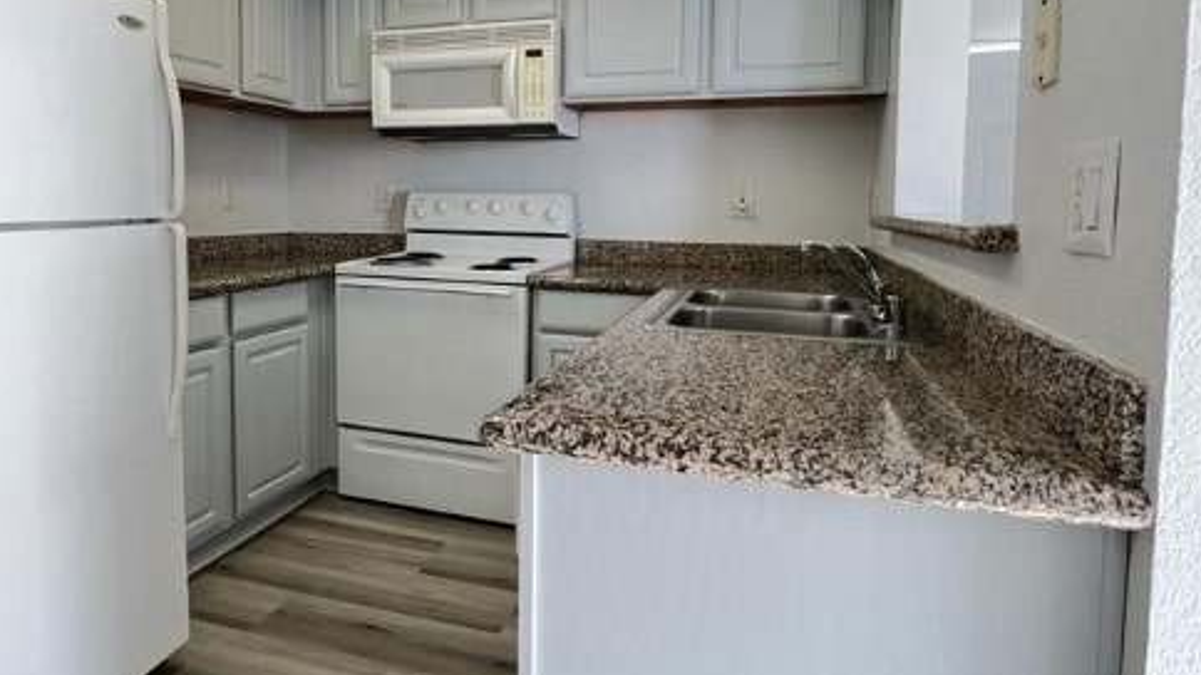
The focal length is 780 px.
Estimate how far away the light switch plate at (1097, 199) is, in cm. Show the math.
Edge pixels: (1101, 140), (1092, 258)
Real size ≈ 12.8 cm
Apparent size = √((1101 - 1092)² + (258 - 140)²) = 118 px
Depth = focal length × real size / apparent size = 780 × 12.8 / 118 = 84.6 cm
